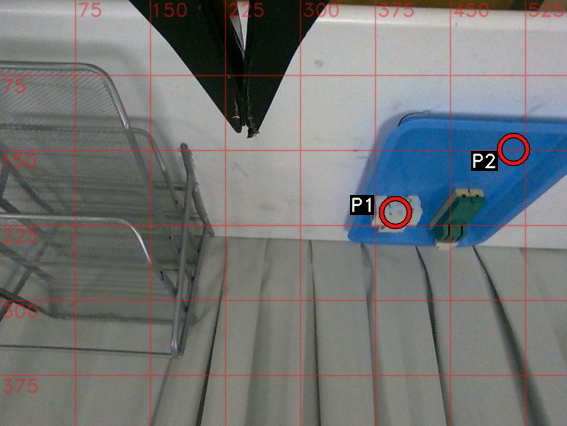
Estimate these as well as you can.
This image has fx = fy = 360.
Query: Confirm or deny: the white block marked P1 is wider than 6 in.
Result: No.
